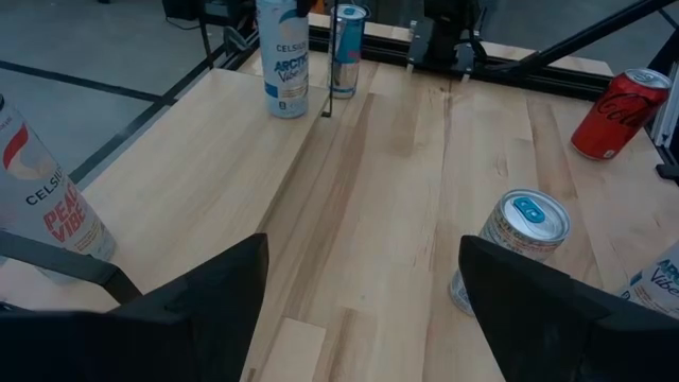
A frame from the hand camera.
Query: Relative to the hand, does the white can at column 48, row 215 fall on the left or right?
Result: left
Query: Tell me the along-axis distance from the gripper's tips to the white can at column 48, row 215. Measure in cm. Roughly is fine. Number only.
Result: 13
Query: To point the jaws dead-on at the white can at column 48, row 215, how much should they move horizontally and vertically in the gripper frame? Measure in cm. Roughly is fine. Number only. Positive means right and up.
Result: (-22, -4)
